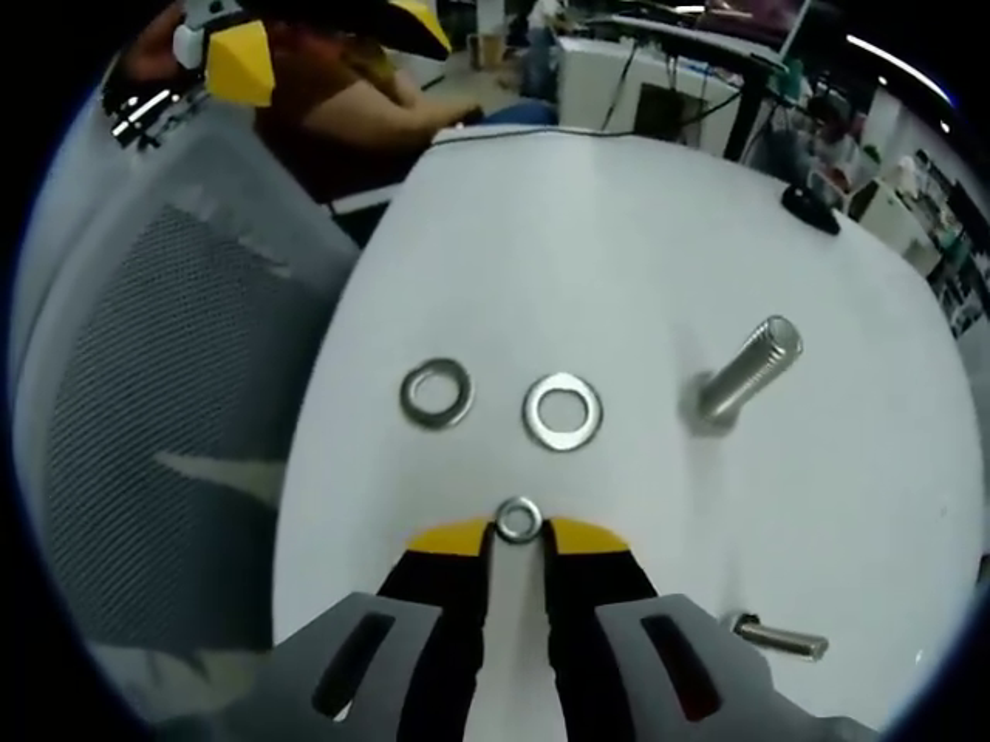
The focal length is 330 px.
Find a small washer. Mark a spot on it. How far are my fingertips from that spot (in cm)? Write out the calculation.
Where the fingertips would meet: at (516, 527), depth ≈ 12.5 cm
Small washer: at (559, 382), depth ≈ 15.0 cm
Ahead = object depth − fingertip depth = 15.0 − 12.5 = 2.5 cm
Right of the fingertips ≈ 2.0 cm
Down from the fingertips ≈ -6.0 cm
Straight-line distance = √(ahead² + right² + down²) = √(2.5² + 2.0² + (-6.0)²) = 6.8 cm
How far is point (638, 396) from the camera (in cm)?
14.7
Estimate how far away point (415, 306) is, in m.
0.178
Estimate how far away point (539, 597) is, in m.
0.108
